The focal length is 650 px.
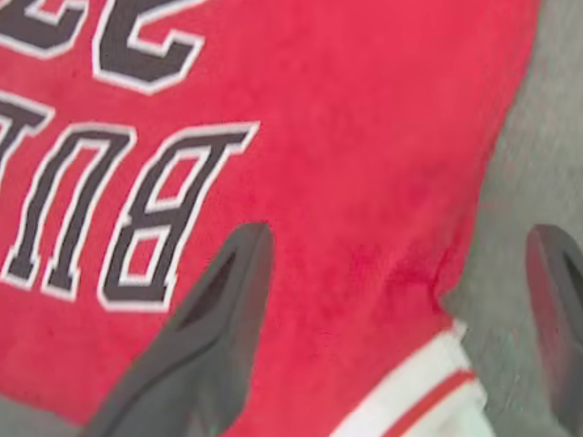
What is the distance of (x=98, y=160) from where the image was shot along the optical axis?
0.226 metres

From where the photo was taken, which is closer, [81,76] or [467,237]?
[467,237]

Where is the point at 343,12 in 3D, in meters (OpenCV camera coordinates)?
(0.017, -0.068, 0.210)

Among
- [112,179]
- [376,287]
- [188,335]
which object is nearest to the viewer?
[188,335]

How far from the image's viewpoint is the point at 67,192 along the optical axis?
0.740ft

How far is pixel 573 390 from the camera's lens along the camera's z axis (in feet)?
0.267

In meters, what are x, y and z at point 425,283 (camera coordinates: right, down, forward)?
(0.038, 0.018, 0.182)

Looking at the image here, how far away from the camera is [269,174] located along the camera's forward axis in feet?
0.673

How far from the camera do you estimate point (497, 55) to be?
0.627 feet

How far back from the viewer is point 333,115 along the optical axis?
20.4 centimetres

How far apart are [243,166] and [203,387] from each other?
0.435 ft

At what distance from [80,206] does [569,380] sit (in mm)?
177

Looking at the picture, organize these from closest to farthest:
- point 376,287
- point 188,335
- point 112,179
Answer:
1. point 188,335
2. point 376,287
3. point 112,179

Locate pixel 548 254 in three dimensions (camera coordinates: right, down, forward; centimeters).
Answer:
(3.9, 0.6, 9.5)

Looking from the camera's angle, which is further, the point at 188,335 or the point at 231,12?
the point at 231,12

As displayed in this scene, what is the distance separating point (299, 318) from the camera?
18.9 cm

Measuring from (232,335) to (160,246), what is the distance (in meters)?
0.126

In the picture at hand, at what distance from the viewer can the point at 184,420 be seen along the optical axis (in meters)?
0.076

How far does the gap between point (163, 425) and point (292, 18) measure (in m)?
0.169

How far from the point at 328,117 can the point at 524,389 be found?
101 mm

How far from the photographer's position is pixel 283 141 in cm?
20.7

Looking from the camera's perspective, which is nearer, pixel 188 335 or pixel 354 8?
pixel 188 335

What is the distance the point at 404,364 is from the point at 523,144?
74 millimetres
